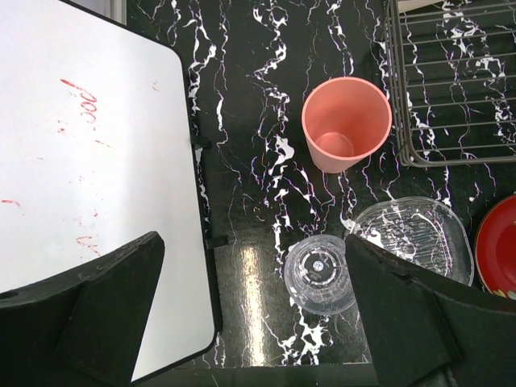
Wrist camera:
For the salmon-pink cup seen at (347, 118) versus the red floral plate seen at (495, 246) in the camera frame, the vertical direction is up.
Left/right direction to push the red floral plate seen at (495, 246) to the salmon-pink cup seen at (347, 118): left.
